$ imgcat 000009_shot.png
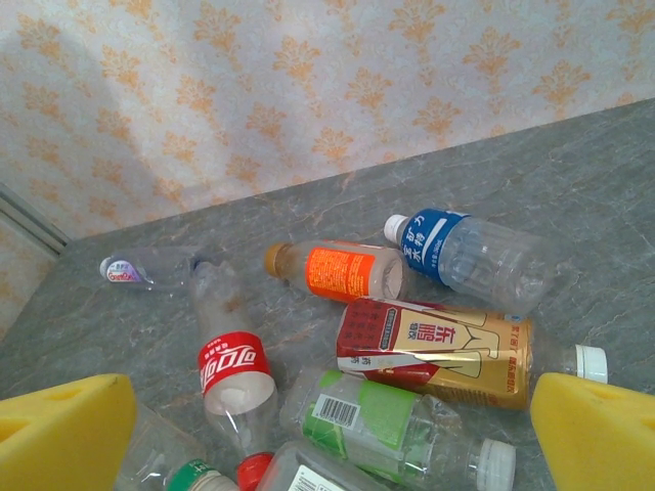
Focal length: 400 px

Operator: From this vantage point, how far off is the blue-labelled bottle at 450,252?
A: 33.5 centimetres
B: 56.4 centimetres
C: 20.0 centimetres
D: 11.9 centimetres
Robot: A
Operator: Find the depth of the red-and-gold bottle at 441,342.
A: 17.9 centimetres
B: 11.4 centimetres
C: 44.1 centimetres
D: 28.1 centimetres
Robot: D
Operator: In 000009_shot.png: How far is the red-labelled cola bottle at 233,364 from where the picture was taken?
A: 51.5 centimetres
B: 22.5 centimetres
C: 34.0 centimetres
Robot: C
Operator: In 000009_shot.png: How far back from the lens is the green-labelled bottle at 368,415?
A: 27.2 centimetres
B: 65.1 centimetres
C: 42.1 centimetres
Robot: A
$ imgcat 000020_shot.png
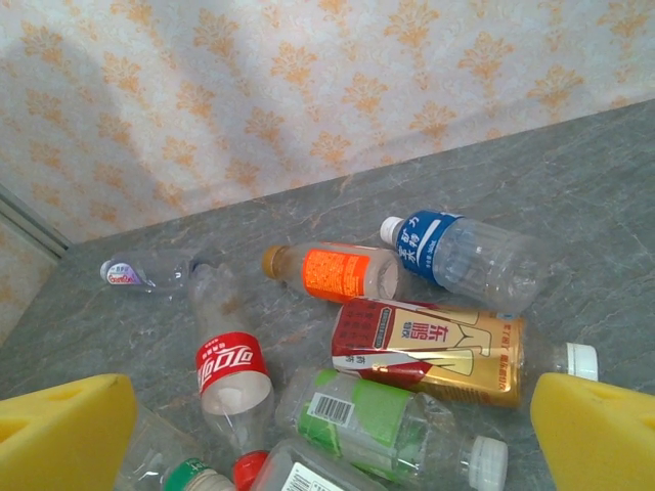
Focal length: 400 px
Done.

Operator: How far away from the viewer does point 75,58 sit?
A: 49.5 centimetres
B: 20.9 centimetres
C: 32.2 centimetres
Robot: A
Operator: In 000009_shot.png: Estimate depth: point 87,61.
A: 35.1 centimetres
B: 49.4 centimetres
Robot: B
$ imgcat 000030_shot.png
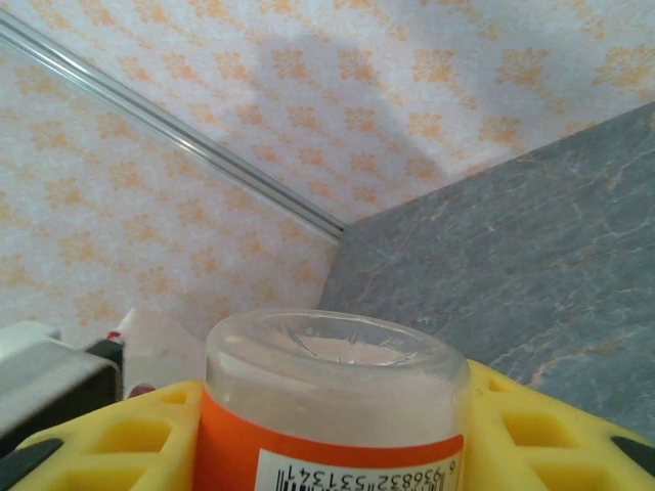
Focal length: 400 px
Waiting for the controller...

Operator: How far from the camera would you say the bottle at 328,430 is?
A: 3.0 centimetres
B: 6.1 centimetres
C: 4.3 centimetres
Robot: B
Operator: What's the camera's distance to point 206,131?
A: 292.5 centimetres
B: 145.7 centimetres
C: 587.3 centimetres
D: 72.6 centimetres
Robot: D
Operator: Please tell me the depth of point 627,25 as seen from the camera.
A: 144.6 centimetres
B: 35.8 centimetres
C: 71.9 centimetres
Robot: B
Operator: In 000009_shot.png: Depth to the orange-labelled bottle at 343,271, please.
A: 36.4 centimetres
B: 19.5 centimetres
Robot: A
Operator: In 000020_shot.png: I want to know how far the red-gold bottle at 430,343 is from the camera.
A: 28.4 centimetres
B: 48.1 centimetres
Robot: A
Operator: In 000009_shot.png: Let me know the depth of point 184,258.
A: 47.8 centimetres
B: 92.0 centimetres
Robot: A
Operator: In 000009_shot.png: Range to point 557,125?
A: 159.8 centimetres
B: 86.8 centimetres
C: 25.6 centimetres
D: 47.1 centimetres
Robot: D
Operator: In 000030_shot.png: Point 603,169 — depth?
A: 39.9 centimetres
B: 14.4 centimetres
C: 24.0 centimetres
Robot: A
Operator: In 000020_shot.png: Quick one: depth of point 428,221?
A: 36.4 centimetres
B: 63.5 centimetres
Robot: A
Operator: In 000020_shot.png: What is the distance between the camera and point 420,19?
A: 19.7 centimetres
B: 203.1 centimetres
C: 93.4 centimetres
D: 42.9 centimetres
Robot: D
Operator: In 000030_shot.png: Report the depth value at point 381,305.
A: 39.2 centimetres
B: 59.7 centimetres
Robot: B
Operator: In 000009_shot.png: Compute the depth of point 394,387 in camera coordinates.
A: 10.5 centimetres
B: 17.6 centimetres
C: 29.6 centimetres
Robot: C
